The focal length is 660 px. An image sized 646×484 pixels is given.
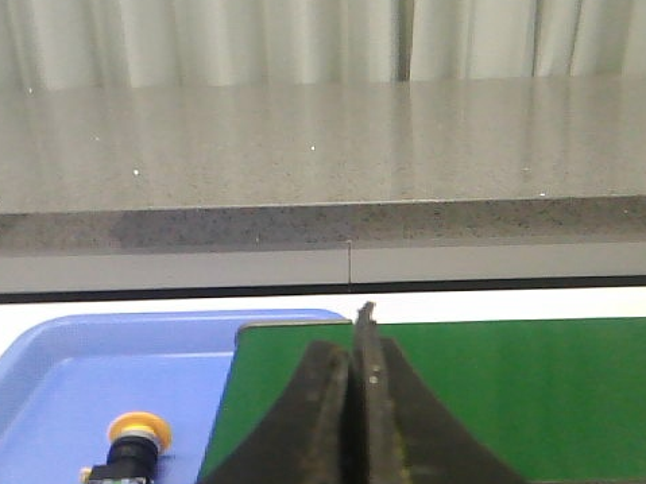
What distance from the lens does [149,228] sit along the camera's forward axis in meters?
0.615

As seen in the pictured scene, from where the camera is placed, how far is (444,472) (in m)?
0.074

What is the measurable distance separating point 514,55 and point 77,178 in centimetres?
72.5

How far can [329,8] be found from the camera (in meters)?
1.049

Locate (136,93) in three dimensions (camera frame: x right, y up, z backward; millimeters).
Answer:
(-312, 250, -1126)

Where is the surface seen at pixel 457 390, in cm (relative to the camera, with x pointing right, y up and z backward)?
(7.8, -8.6, -38.1)

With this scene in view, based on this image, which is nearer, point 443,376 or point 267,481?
point 267,481

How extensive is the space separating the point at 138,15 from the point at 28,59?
0.201m

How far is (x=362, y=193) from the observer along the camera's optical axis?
0.628 metres

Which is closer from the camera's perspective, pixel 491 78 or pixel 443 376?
pixel 443 376

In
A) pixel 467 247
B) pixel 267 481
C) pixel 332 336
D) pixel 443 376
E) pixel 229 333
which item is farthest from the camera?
pixel 467 247

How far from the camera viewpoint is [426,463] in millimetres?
76

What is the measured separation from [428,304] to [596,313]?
14.8 cm

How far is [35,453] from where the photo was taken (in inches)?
17.76

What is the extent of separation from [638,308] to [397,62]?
0.634 metres

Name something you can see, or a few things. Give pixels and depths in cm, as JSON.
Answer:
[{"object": "button", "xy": [123, 477], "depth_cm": 38.6}, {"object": "green belt", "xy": [537, 388], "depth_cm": 37.8}, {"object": "blue tray", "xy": [11, 409], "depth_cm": 48.3}]

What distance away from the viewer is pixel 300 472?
0.249ft

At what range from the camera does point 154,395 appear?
503 mm
